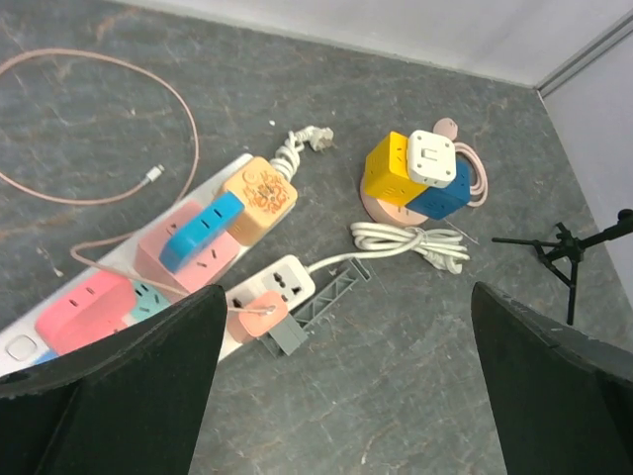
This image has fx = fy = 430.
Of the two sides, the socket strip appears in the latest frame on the left.
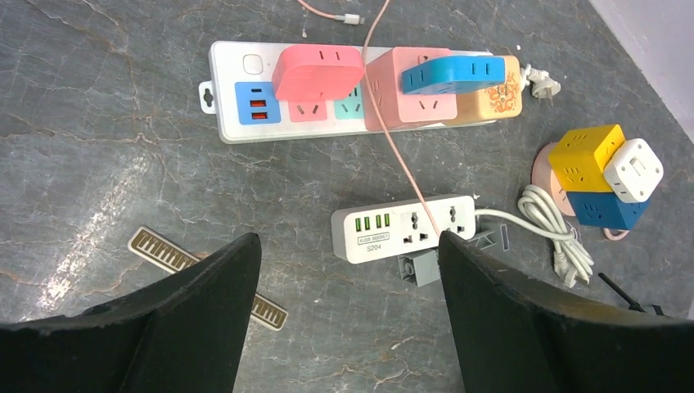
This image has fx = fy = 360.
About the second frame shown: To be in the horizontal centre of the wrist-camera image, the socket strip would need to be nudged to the right.
